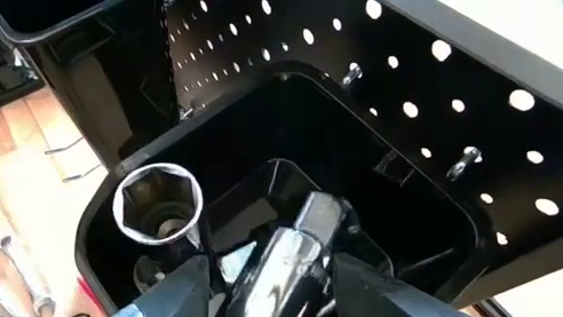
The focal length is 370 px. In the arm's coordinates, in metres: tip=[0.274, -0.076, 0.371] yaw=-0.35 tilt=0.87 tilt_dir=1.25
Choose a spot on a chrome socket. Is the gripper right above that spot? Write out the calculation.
Chrome socket: pixel (284, 275)
Going straight down, the gripper lands at: (273, 280)
Offset right in the image ≈ 0.004 m
Offset up in the image ≈ 0.001 m
Image right, in the arm's axes = (cos(yaw), sin(yaw)) = (cos(-0.35), sin(-0.35)) = (0.939, -0.343)
Image up, in the arm's axes = (-sin(yaw), cos(yaw)) = (0.343, 0.939)
Move = offset right · image right + offset up · image up = 0.004 · (0.939, -0.343) + 0.001 · (0.343, 0.939) = (0.004, 0.000) m
New position = tip + move = (0.274, -0.076) + (0.004, 0.000) = (0.278, -0.076) m
Distance to move = √(0.004² + 0.000²) = 0.004 m
Lined up (within 0.02 m)? 0.004 < 0.02, so yes
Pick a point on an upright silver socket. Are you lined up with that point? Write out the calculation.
Upright silver socket: pixel (157, 206)
Going straight down, the gripper lands at: (273, 280)
Offset right in the image ≈ -0.038 m
Offset up in the image ≈ 0.025 m
Image right, in the arm's axes = (cos(yaw), sin(yaw)) = (cos(-0.35), sin(-0.35)) = (0.939, -0.343)
Image up, in the arm's axes = (-sin(yaw), cos(yaw)) = (0.343, 0.939)
Move = offset right · image right + offset up · image up = -0.038 · (0.939, -0.343) + 0.025 · (0.343, 0.939) = (-0.027, 0.037) m
New position = tip + move = (0.274, -0.076) + (-0.027, 0.037) = (0.247, -0.039) m
Distance to move = √((-0.027)² + 0.037²) = 0.046 m
Lined up (within 0.02 m)? 0.046 ≥ 0.02, so no
